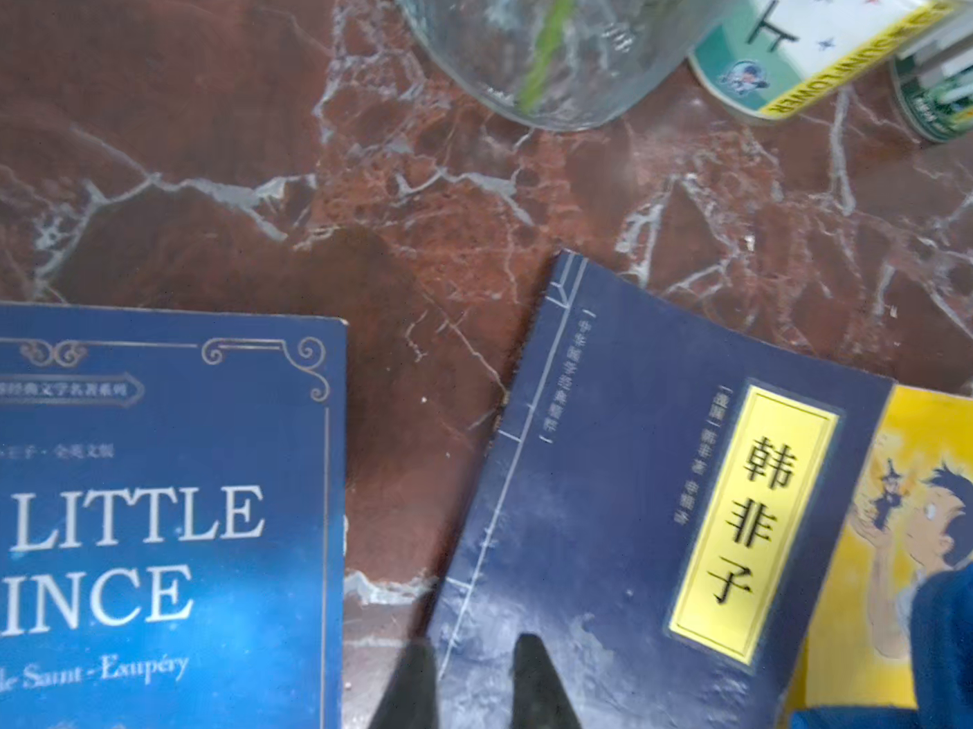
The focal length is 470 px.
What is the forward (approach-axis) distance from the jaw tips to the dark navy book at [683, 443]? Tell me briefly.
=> Roughly 91mm.
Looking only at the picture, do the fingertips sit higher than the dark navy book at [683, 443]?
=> No.
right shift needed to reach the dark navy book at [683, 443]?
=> yes
